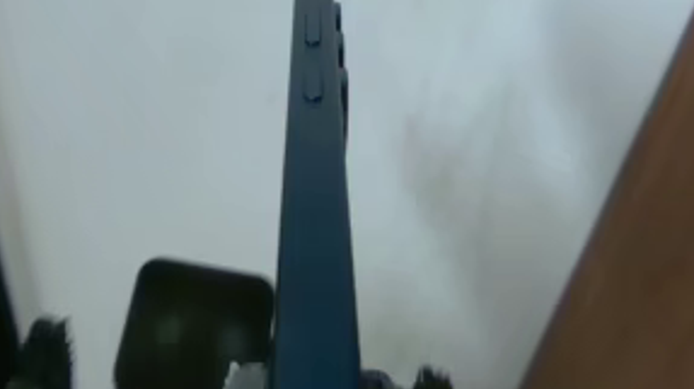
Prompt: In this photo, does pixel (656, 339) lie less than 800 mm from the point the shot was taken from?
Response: yes

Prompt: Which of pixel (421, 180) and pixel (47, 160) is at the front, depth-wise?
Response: Pixel (47, 160).

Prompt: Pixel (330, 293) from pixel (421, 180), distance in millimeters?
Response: That's roughly 394 mm.

